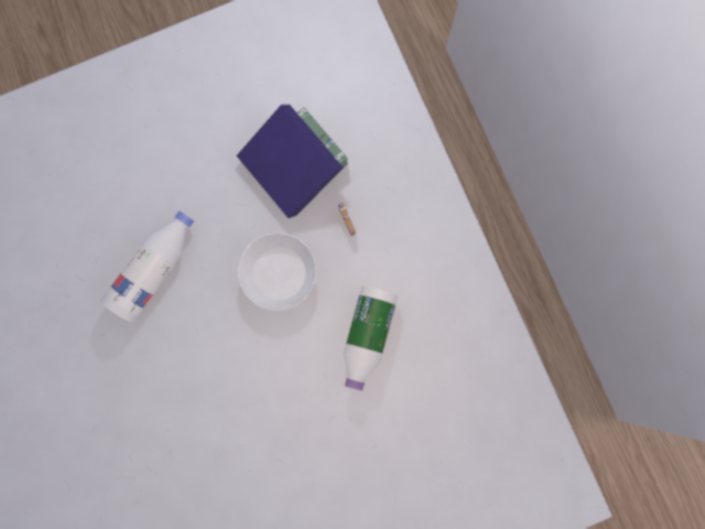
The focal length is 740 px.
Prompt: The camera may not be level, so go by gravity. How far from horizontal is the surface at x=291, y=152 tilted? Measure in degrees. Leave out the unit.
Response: 30

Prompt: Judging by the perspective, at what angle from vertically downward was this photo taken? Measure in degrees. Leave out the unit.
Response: 7

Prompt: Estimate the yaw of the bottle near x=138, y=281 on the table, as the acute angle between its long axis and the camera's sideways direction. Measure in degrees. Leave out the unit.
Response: 55

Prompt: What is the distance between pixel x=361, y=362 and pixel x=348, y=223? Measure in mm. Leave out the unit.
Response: 225

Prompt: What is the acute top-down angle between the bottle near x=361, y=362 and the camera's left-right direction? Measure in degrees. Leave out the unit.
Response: 75

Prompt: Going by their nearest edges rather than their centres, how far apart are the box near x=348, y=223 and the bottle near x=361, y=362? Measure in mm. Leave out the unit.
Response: 88

